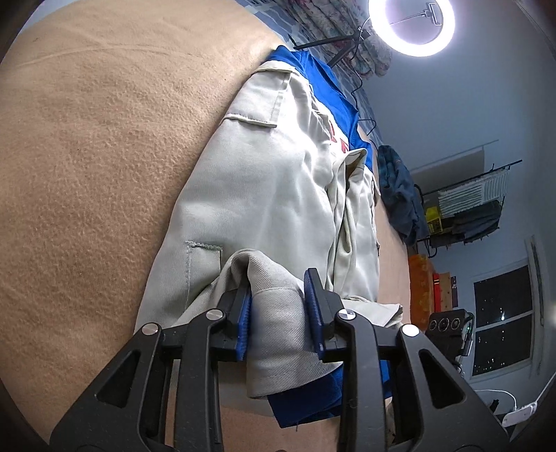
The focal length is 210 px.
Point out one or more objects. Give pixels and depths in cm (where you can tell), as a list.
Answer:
- tan blanket (87, 138)
- jacket (271, 181): 14.4 cm
- dark garment (399, 194): 47.8 cm
- ring light (411, 25)

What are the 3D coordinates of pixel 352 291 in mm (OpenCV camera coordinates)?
(80, 78, 215)

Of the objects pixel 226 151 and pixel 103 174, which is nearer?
pixel 103 174

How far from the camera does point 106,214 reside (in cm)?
8.6

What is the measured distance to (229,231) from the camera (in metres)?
0.11

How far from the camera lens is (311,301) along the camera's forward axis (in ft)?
0.30

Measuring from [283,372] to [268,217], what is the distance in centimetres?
9.3

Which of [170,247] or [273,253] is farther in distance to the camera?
[273,253]

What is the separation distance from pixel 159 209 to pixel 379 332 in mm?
128

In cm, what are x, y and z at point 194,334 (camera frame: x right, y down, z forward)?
(-3.0, 4.0, 6.3)

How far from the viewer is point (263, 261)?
0.10 meters

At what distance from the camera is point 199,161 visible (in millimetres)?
122

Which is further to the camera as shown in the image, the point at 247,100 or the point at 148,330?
the point at 247,100

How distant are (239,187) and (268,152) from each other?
0.131 ft

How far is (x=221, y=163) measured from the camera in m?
0.12

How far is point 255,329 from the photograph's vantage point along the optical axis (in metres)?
0.08

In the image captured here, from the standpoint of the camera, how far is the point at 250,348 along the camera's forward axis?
0.08 m

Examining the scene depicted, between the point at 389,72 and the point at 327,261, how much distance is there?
1.71 m
